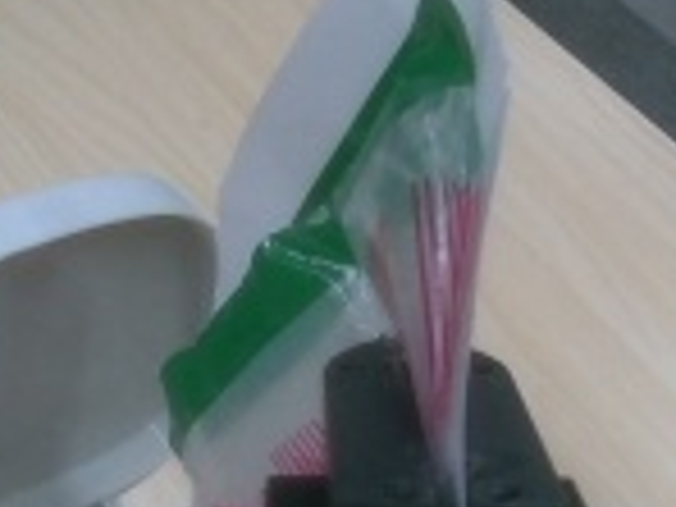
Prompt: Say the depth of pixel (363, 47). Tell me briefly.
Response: It's 12.1cm away.

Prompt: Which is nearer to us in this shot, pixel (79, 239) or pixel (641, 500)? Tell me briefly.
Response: Pretty sure it's pixel (79, 239).

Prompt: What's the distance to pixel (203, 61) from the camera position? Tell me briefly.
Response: Around 46.9cm.

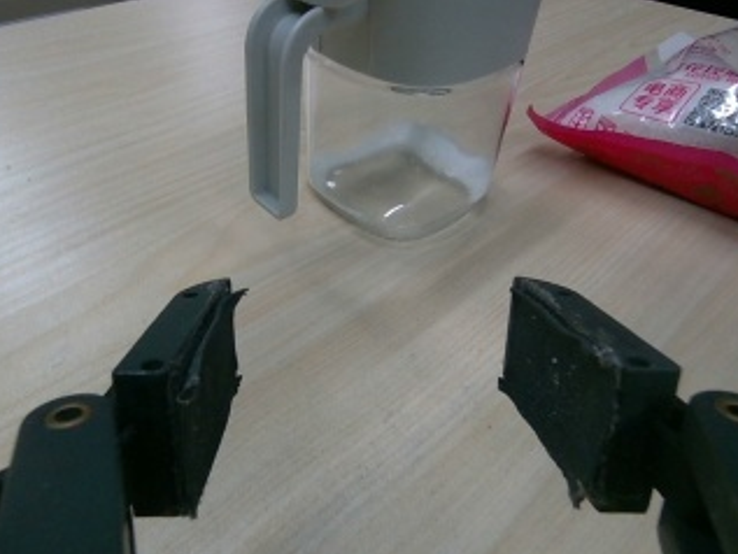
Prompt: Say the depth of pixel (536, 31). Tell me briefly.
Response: It's 41.1cm away.

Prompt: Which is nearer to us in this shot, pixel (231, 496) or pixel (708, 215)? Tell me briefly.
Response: Pretty sure it's pixel (231, 496).

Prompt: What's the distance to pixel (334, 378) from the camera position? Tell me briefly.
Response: Around 16.4cm.

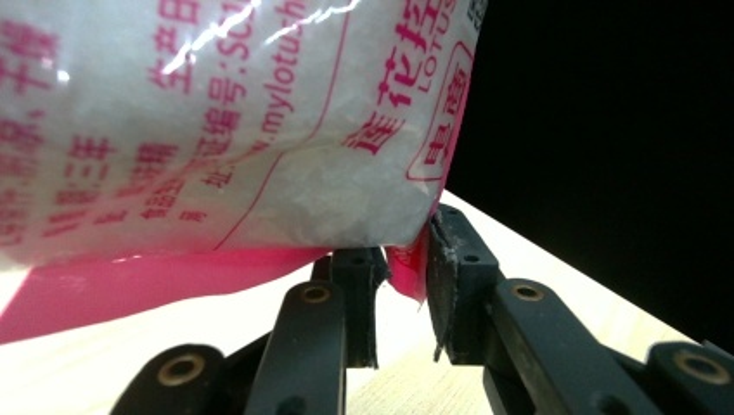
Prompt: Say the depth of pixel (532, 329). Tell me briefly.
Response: It's 6.1cm away.

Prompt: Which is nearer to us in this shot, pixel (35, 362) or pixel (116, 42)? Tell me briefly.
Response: Pretty sure it's pixel (116, 42).

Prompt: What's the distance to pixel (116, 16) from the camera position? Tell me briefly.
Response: Around 4.4cm.

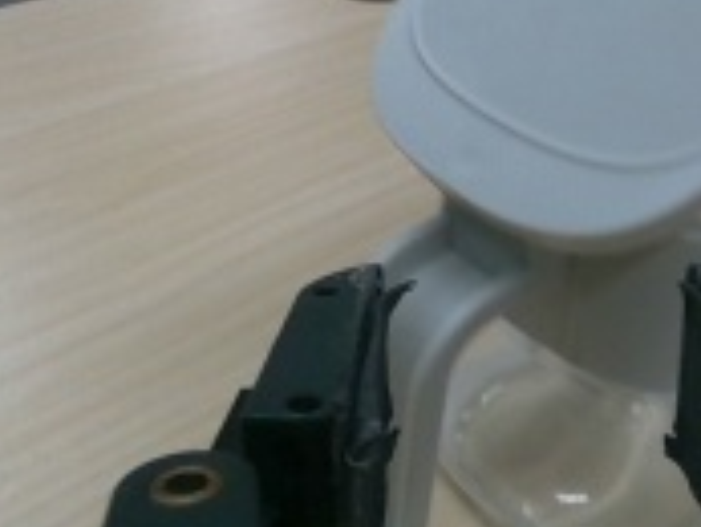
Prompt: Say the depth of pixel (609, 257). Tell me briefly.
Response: It's 13.8cm away.

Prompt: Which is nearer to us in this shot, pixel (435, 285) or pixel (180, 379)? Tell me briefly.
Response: Pretty sure it's pixel (435, 285).

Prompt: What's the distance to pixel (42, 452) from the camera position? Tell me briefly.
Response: Around 23.3cm.

